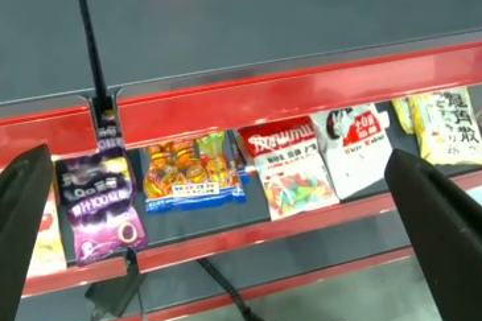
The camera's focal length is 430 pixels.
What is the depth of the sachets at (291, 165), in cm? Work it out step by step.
True span ≈ 11.0 cm
Endpoints: (259, 176), (319, 157)
Span in the image = sqrt((319 - 259)^2 + (176 - 157)^2) = 63 px
Distance = focal length * true span / span in the image = 430 * 11.0 / 63 = 75.1 cm
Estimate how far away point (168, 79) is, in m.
0.313
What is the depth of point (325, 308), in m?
1.169
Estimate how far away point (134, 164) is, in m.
0.716
